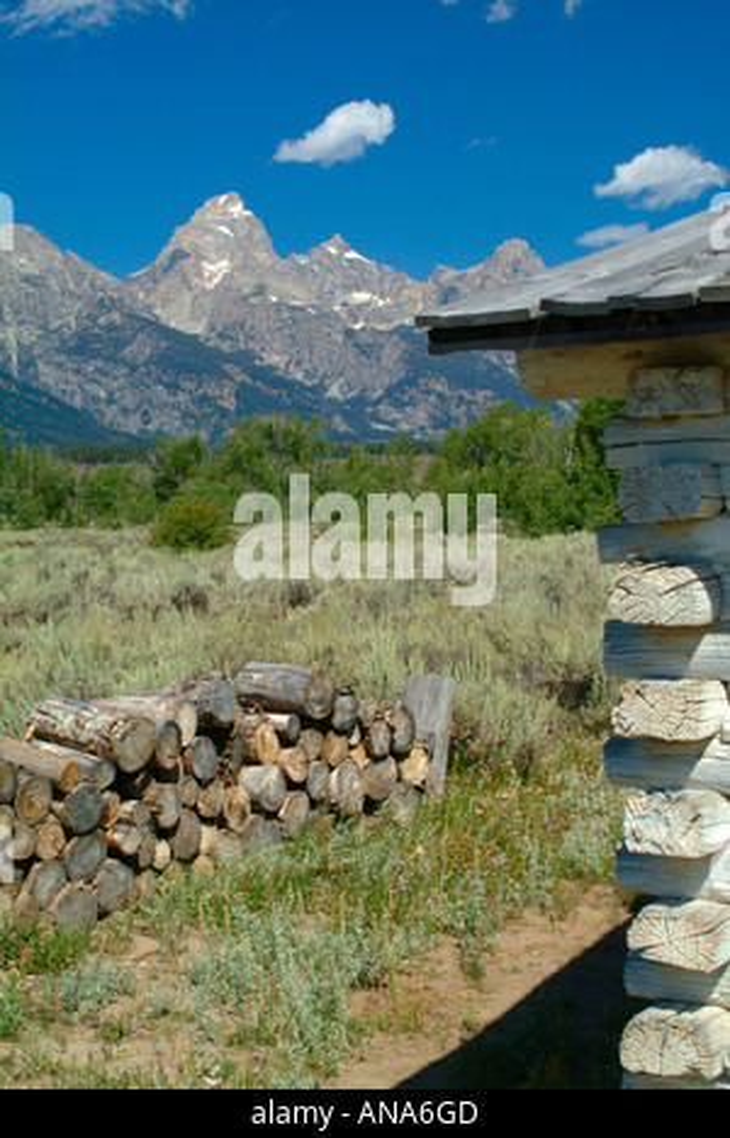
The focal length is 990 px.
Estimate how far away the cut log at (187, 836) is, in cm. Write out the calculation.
Endpoints: (189, 810), (181, 862)
True span ≈ 30.6 cm
Span in the image = √((189 - 181)² + (862 - 810)²) = 53 px
Distance from the camera = focal length × true span / span in the image = 990 × 30.6 / 53 = 571.6 cm
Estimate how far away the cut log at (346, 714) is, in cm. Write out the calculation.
Endpoints: (350, 690), (340, 734)
True span ≈ 30.7 cm
Span in the image = √((350 - 340)² + (734 - 690)²) = 45 px
Distance from the camera = focal length × true span / span in the image = 990 × 30.7 / 45 = 675.4 cm
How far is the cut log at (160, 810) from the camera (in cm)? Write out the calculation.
Endpoints: (162, 783), (162, 832)
True span ≈ 27.5 cm
Span in the image = 832 - 783 = 49 px
Distance from the camera = focal length × true span / span in the image = 990 × 27.5 / 49 = 555.6 cm
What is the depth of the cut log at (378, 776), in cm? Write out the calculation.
Endpoints: (380, 761), (380, 802)
True span ≈ 28.4 cm
Span in the image = 802 - 761 = 41 px
Distance from the camera = focal length × true span / span in the image = 990 × 28.4 / 41 = 685.8 cm
